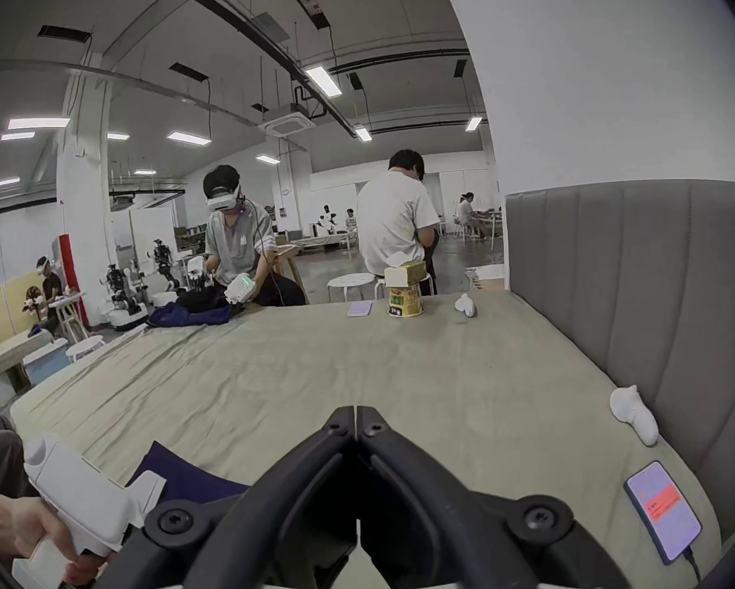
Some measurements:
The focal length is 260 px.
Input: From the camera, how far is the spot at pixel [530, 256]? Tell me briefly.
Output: Close to 0.75 m.
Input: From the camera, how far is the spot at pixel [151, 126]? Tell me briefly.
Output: 5.02 m or so.
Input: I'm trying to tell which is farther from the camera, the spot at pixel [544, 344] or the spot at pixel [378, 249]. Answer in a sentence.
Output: The spot at pixel [378, 249] is more distant.
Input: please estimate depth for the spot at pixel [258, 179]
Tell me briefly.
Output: Depth: 8.56 m.
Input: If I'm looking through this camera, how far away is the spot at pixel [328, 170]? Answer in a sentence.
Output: It's about 8.29 m away.
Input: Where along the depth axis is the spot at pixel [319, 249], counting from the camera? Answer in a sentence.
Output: It's roughly 8.55 m from the lens.
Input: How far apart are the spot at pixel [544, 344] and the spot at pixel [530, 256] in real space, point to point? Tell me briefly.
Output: Estimated: 0.32 m.
